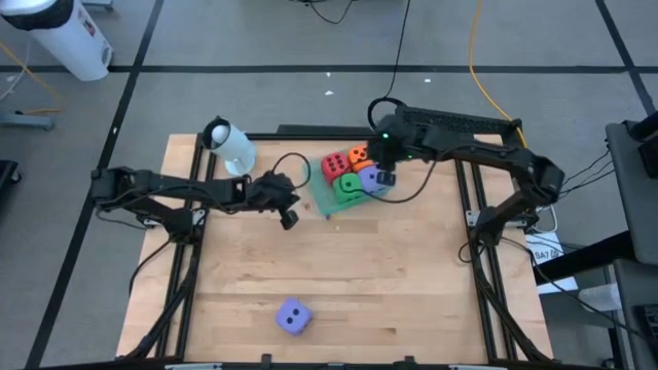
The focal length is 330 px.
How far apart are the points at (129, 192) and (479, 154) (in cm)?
74.0
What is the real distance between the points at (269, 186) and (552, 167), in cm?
62.5
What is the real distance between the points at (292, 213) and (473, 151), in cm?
47.4
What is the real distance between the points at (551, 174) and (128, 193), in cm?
88.1
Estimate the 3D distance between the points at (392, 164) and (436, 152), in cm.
19.6
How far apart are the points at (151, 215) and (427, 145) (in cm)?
68.6
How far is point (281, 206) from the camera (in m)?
0.92
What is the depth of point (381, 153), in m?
0.86
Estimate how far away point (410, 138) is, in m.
0.78
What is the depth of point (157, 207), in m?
0.83
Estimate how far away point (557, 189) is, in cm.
66.6
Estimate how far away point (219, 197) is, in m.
0.78
